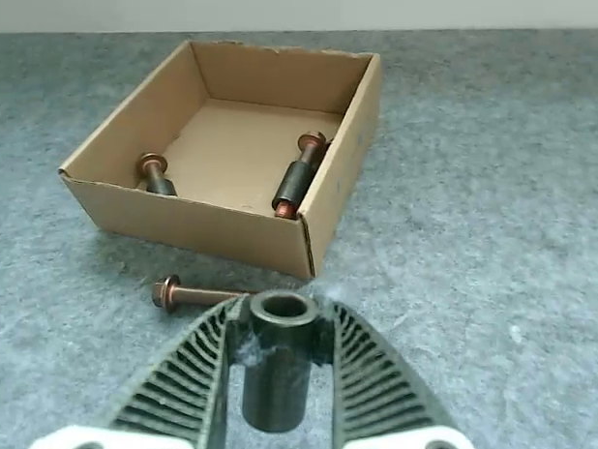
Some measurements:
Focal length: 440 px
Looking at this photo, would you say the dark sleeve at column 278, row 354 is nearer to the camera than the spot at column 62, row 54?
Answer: yep
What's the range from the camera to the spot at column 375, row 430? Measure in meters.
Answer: 0.079 m, roughly.
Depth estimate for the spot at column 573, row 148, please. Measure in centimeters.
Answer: About 28.3 cm.
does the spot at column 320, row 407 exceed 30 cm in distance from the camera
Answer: nope
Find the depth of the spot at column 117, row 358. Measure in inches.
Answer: It's about 8.9 in away.
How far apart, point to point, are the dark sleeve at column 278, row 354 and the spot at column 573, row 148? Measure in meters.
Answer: Estimated: 0.267 m.
